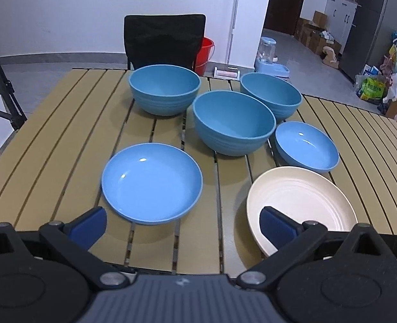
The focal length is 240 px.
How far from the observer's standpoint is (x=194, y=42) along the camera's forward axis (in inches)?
38.13

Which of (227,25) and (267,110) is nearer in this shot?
(267,110)

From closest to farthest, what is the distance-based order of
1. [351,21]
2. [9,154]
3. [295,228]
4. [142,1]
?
1. [295,228]
2. [9,154]
3. [142,1]
4. [351,21]

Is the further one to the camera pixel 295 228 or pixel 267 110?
pixel 267 110

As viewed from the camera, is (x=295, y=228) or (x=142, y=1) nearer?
(x=295, y=228)

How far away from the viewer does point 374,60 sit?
79.62 inches

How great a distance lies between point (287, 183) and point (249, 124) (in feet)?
0.473

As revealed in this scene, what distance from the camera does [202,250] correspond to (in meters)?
0.298

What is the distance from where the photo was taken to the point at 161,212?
1.064 ft

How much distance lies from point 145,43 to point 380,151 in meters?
0.924

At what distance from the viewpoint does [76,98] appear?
507mm

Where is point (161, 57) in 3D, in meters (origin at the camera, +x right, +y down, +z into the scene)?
(-0.154, -0.443, 0.952)

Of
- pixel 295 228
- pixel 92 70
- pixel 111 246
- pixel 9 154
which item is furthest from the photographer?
pixel 92 70

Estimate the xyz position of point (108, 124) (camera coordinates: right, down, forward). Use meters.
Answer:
(-0.177, -0.072, 0.449)

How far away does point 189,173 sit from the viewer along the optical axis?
365 millimetres

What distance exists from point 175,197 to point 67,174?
18.1 centimetres

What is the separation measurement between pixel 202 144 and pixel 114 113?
20.1 centimetres

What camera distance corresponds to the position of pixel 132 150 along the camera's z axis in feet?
1.205

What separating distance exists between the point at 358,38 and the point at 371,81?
67.9 cm

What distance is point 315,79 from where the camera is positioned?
2.154m

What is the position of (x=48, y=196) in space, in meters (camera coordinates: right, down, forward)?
(-0.227, 0.056, 0.312)

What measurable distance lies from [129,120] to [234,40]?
4.819 feet

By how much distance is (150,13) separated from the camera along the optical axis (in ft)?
4.901
